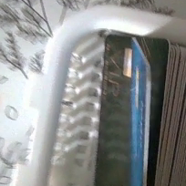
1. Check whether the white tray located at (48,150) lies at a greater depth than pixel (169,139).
yep
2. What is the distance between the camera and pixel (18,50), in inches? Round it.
I'd estimate 6 inches.
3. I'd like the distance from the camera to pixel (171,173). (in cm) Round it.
It's roughly 13 centimeters from the lens.
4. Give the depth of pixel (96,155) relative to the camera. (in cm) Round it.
Roughly 17 centimeters.
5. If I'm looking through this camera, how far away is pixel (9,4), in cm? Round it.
16 centimeters from the camera.
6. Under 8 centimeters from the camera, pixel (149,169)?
nope
